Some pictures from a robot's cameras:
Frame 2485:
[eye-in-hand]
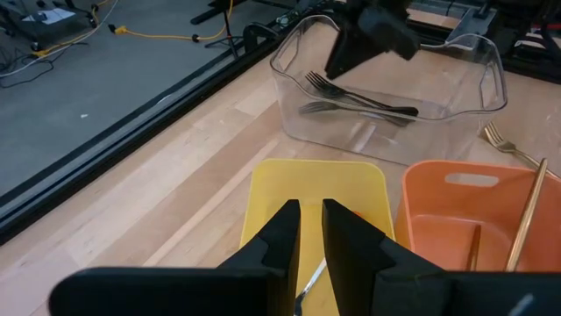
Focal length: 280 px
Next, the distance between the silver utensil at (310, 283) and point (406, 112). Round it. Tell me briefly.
Roughly 0.29 metres.
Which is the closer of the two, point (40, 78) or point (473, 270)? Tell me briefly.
I'd say point (473, 270).
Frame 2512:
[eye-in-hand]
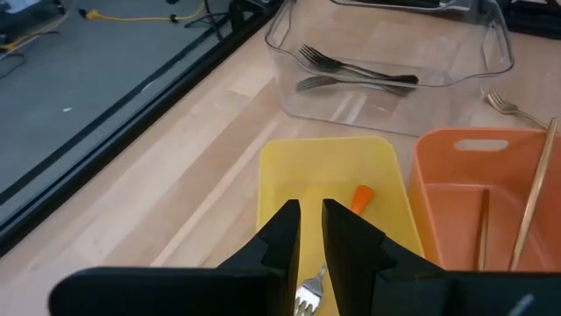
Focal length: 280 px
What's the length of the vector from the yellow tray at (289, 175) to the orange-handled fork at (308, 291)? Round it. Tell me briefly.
~0.12 metres
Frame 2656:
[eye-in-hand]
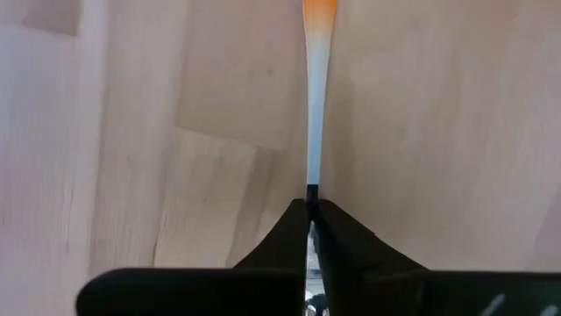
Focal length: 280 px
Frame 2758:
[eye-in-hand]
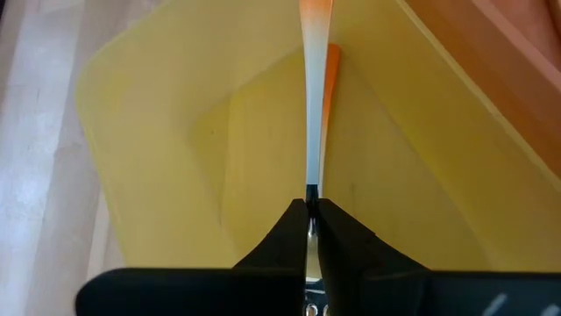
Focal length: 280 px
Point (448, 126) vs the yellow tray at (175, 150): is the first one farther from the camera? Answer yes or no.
No
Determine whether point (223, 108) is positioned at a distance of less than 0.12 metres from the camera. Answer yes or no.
No
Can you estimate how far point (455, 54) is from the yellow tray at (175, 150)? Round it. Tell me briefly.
About 0.16 metres, straight-line.
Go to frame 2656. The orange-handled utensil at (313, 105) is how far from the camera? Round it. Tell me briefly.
The orange-handled utensil at (313, 105) sits about 0.10 metres away.
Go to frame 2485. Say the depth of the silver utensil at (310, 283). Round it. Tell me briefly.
Somewhere near 0.27 metres.
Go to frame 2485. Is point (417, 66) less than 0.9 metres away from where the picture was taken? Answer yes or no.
Yes
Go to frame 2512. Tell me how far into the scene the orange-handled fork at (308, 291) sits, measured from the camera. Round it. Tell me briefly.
It's about 0.24 metres away.
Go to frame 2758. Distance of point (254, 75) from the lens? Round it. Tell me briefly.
About 0.18 metres from the camera.
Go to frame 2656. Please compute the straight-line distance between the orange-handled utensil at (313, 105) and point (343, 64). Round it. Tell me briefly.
I'd say 0.02 metres.
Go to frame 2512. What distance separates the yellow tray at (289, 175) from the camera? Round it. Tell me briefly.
Around 0.31 metres.
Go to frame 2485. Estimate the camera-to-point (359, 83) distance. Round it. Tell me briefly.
It's 0.48 metres away.
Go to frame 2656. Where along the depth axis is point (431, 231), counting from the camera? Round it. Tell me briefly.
0.11 metres.
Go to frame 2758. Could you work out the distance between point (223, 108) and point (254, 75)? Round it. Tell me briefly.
They're about 0.03 metres apart.
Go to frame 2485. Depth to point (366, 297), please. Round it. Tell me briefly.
Looks like 0.06 metres.
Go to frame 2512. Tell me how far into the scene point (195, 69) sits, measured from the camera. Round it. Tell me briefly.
Around 0.45 metres.
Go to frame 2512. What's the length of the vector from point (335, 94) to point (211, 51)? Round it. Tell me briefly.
Looks like 0.22 metres.
